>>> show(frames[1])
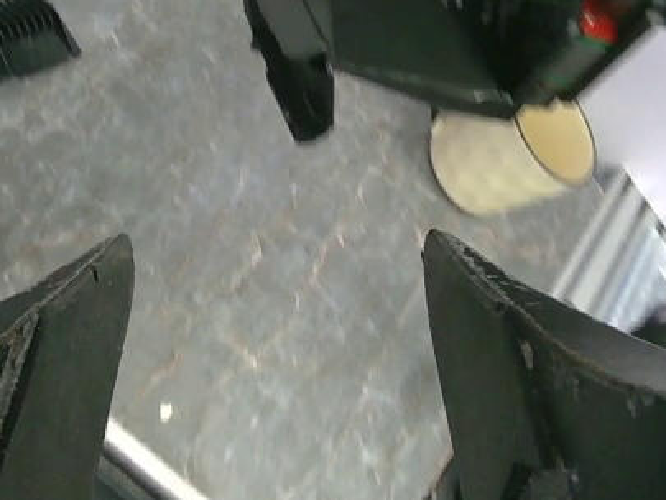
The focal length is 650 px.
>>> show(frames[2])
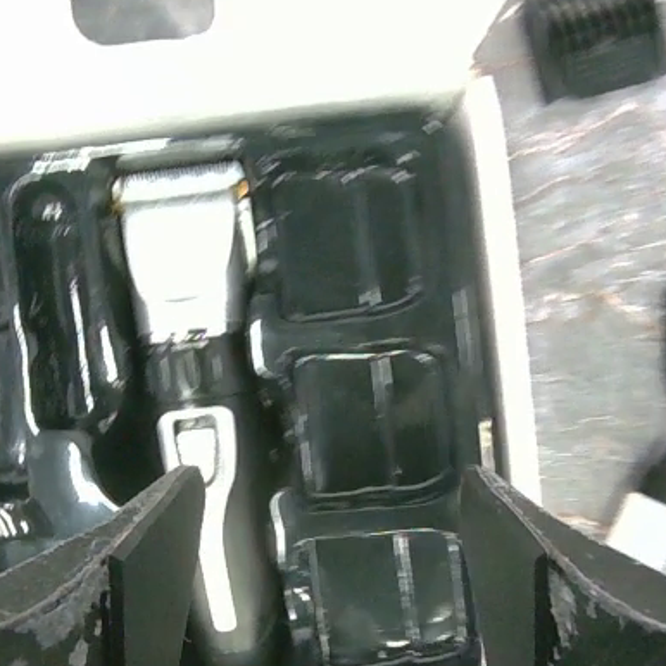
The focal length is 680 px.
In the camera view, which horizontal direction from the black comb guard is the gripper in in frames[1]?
Right.

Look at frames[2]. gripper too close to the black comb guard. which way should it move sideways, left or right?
Left.

